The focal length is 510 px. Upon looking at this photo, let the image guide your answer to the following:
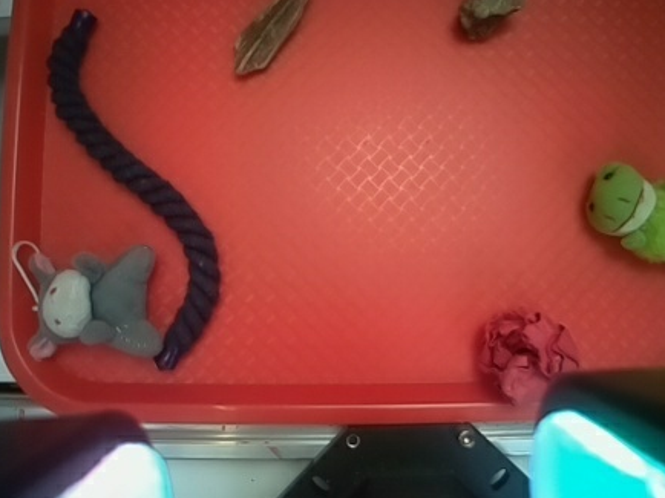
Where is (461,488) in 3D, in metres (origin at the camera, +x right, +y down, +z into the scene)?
(0.064, 0.119, 0.246)

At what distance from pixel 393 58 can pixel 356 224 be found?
3.92 inches

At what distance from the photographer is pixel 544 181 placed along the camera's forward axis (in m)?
0.283

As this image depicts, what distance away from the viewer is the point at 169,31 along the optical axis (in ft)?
0.967

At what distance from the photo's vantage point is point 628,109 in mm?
286

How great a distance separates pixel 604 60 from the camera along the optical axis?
28.9cm

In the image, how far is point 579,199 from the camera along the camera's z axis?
28.2 cm

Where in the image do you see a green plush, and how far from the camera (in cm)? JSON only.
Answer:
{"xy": [647, 216], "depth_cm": 25.7}

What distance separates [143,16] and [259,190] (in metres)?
0.128

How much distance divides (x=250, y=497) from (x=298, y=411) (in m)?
0.060

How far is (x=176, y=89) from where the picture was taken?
0.292 metres

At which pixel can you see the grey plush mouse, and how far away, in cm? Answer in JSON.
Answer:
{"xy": [92, 304], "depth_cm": 25.0}

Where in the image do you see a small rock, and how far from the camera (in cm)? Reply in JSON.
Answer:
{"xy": [491, 0], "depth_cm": 26.5}

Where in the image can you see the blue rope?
(138, 186)

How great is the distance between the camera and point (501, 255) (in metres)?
0.281

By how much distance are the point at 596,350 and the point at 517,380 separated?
6.2cm

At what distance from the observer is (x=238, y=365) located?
279mm

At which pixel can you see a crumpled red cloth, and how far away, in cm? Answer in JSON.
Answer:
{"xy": [526, 350], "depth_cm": 25.7}

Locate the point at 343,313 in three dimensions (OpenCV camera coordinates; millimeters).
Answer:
(6, 36, 280)
